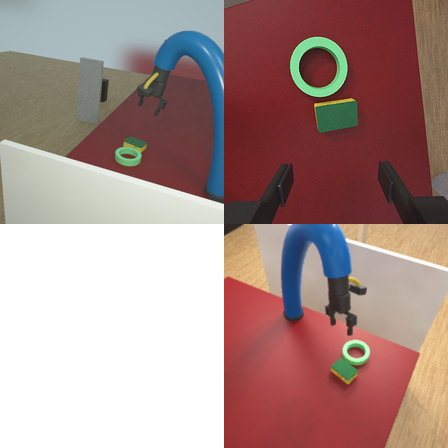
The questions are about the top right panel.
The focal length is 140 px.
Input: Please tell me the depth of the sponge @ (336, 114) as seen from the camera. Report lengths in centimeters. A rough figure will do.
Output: 28 centimeters.
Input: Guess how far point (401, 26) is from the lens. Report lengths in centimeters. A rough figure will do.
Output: 29 centimeters.
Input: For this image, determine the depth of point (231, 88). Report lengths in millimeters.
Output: 251 millimeters.
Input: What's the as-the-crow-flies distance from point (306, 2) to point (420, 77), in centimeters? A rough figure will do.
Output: 119 centimeters.
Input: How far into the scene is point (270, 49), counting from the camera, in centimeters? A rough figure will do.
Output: 25 centimeters.
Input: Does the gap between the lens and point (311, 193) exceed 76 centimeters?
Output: No.
